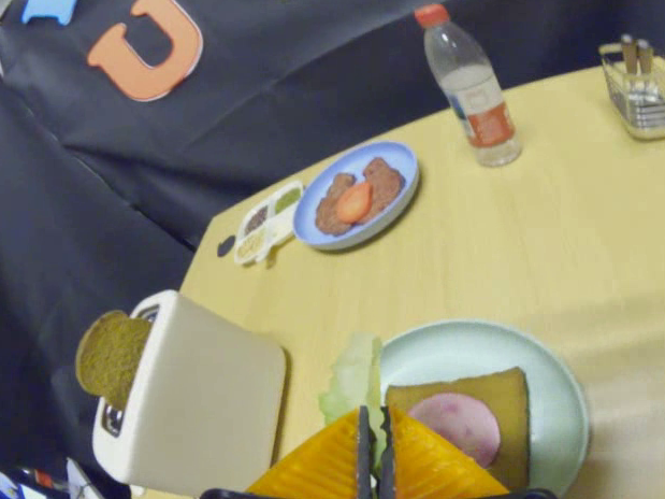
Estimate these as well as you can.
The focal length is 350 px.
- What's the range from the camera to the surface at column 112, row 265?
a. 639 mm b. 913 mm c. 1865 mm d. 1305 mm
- b.
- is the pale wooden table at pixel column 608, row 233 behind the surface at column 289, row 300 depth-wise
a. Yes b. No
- b.
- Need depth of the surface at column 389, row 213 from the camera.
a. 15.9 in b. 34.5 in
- a.
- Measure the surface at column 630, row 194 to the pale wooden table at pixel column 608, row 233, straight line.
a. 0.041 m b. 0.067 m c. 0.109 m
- b.
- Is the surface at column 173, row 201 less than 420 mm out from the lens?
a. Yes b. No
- b.
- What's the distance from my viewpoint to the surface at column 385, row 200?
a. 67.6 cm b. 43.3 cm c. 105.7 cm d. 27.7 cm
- b.
